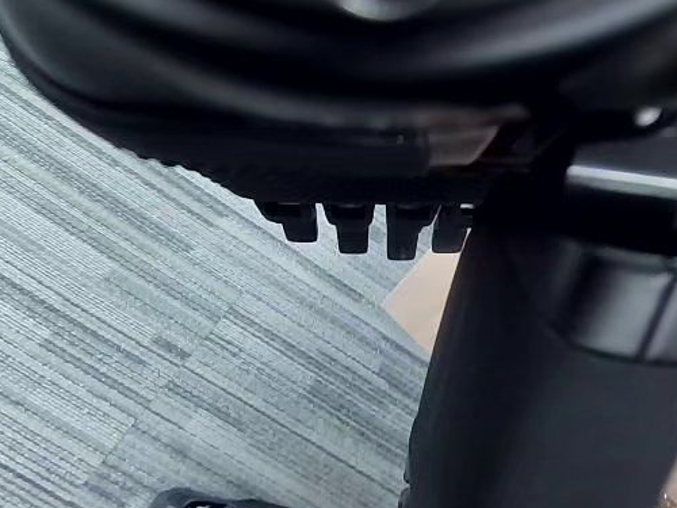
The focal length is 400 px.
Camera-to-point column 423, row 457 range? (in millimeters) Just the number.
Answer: 64
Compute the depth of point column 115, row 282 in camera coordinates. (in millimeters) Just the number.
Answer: 566
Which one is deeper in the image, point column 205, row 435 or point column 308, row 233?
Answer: point column 205, row 435
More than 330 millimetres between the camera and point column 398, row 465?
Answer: Yep.
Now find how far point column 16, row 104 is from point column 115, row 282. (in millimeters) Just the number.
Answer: 308
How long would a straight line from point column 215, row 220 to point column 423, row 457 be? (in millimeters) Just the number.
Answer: 620
